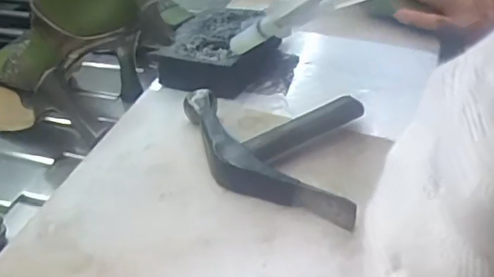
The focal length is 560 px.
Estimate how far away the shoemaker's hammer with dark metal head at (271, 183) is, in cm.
40.9
